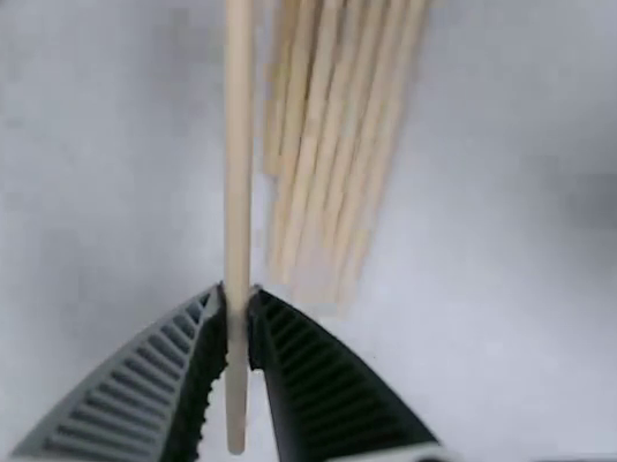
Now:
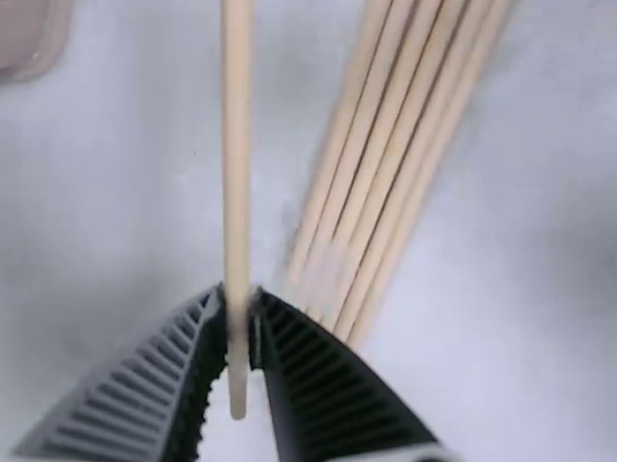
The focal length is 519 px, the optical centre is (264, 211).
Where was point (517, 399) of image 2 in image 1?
[541, 269]
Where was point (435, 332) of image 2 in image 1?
[441, 201]
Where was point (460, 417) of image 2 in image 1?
[481, 297]
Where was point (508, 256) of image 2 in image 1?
[509, 104]
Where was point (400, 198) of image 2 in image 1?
[386, 54]
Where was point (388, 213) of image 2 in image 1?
[375, 73]
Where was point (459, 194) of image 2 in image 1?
[448, 40]
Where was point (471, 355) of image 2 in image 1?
[483, 223]
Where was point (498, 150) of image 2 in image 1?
out of view
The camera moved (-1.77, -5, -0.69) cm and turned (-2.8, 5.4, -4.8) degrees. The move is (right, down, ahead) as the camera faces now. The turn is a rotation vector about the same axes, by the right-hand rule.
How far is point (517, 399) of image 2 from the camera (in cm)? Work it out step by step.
In image 1: (541, 269)
Lens distortion: small
Without the rotation = (541, 269) rotated by (2.8, -5.4, 4.8) degrees = (475, 261)
Shift in y = 261 − 399 = -138 px
Pixels from centre = 261 − 211 = 50 px
Depth = (focal length × move down − pixels from centre × move ahead) / shift = (519 × (-5) − 50 × (-0.69)) / (-138) = (-2595 − (-34.5)) / (-138) = -2560.5 / (-138) = 18.6 cm
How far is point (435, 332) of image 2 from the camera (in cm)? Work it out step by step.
In image 1: (441, 201)
Lens distortion: small
Without the rotation = (441, 201) rotated by (2.8, -5.4, 4.8) degrees = (389, 189)
Shift in y = 189 − 332 = -143 px
Pixels from centre = 189 − 211 = -22 px
Depth = (focal length × move down − pixels from centre × move ahead) / shift = (519 × (-5) − (-22) × (-0.69)) / (-143) = (-2595 − 15.18) / (-143) = -2610.18 / (-143) = 18.3 cm
